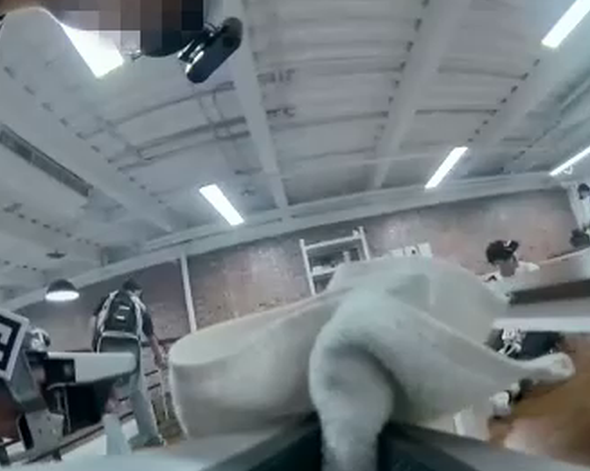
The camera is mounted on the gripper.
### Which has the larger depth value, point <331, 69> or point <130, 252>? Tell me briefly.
The more distant is point <130, 252>.

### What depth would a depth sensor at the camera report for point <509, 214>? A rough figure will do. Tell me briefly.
The camera is 4.3 metres from point <509, 214>.

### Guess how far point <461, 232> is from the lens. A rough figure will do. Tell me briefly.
4.3 metres.

